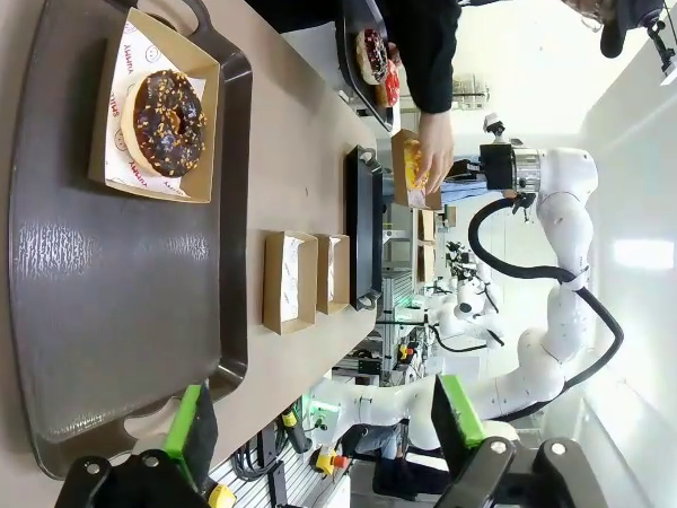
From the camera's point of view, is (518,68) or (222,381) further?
(518,68)

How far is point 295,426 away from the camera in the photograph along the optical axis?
936 mm

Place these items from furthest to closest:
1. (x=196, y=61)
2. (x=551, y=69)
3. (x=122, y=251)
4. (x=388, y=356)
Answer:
(x=551, y=69) → (x=388, y=356) → (x=196, y=61) → (x=122, y=251)

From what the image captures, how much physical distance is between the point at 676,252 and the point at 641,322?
75.6 centimetres

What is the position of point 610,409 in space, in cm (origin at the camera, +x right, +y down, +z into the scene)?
(250.0, 141.9, 296.8)

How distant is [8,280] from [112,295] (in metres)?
0.098

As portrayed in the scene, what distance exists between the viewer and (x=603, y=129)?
3168 mm

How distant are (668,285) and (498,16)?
2.987 meters

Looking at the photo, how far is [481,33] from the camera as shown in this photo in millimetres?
3772

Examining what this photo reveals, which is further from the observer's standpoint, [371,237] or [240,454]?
[371,237]

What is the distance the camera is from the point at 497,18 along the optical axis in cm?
347.6

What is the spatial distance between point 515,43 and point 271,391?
14.176ft

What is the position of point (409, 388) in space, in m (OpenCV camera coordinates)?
(0.199, 0.379, 1.098)

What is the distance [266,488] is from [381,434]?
2212 millimetres

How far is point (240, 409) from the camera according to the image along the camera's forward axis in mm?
490

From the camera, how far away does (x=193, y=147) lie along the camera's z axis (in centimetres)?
33.3

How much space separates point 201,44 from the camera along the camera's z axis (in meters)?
0.377

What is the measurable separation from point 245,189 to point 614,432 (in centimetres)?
385.7

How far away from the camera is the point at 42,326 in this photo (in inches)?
9.01

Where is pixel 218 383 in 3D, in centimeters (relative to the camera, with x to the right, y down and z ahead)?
(-13.2, 14.2, 42.2)

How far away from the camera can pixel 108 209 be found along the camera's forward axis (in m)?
0.290

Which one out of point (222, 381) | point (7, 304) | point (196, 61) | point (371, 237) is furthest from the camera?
point (371, 237)

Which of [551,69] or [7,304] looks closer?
[7,304]
